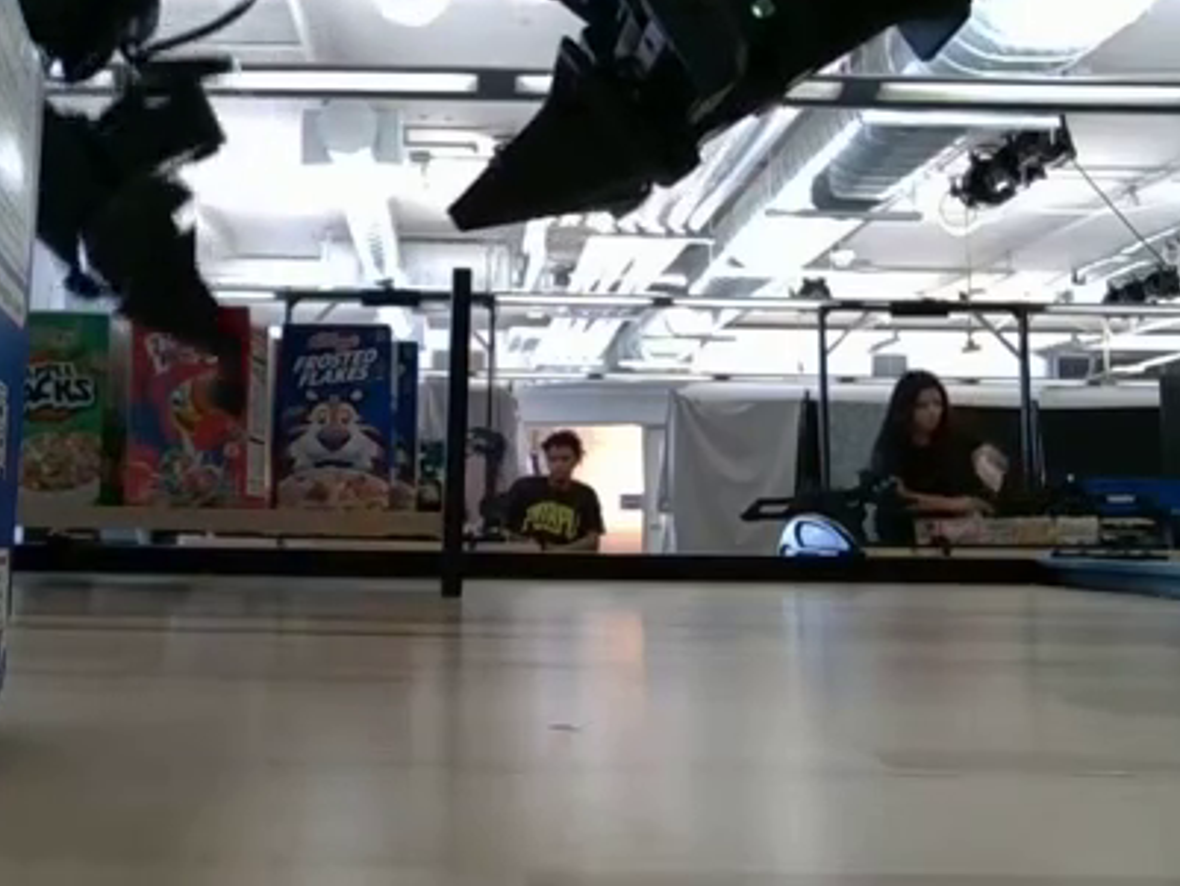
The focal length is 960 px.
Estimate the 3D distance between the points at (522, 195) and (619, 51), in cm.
6.4
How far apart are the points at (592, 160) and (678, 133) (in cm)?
5.2
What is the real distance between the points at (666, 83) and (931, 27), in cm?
11.8
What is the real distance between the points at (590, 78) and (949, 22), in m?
0.146
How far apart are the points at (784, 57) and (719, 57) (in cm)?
8.5
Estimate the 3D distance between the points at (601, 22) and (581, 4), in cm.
1.1
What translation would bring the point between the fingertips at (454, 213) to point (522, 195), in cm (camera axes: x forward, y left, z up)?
-1.3, -2.7, 0.4
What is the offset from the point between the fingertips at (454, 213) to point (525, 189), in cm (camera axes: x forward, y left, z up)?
-1.4, -2.8, 0.6
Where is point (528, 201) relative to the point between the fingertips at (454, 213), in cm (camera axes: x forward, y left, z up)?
-1.3, -2.9, 0.2
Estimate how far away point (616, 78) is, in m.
0.354
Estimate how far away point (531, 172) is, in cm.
37.9
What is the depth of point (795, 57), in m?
0.368
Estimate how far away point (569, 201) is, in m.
0.399
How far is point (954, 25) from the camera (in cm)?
37.2
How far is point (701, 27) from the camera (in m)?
0.299
